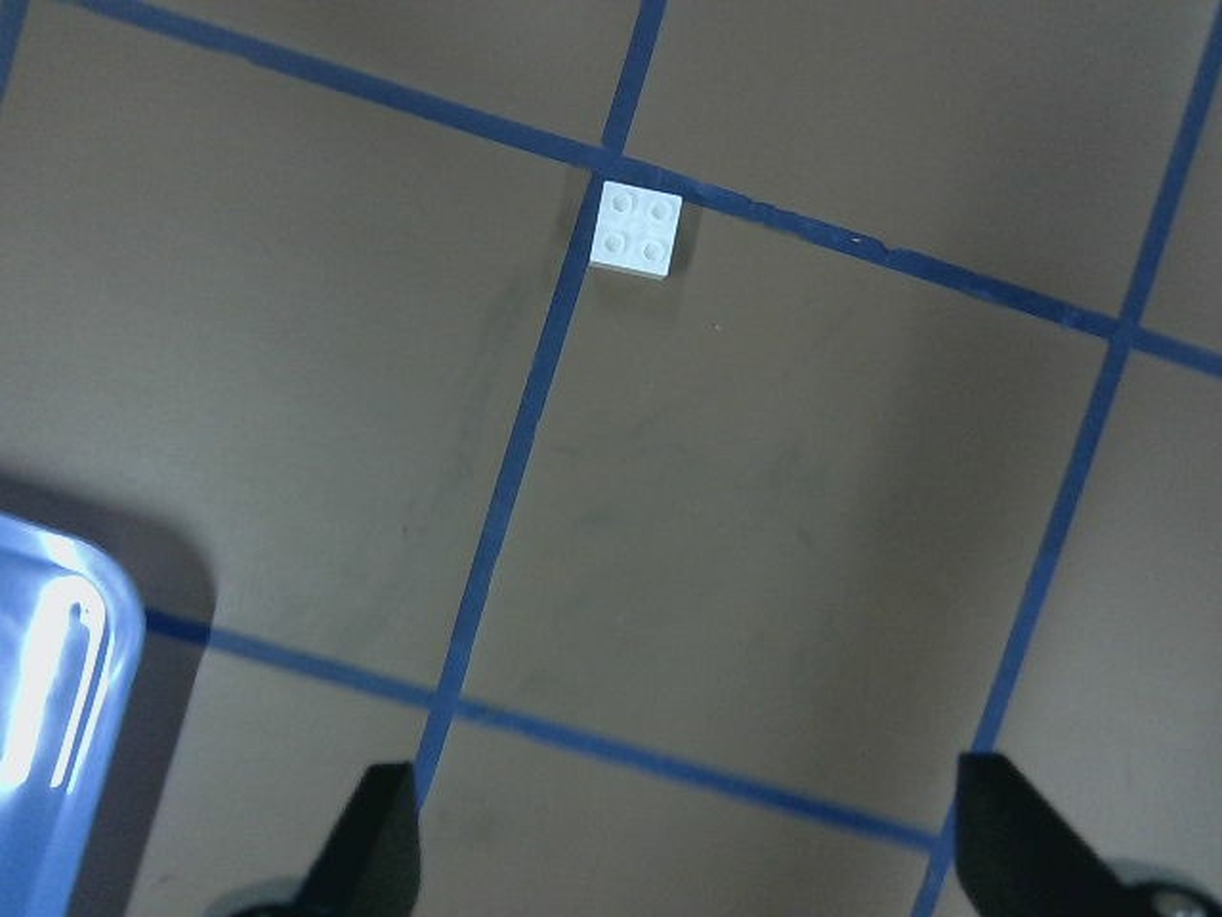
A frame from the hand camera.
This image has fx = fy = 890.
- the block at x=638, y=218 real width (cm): 3
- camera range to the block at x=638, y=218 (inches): 14
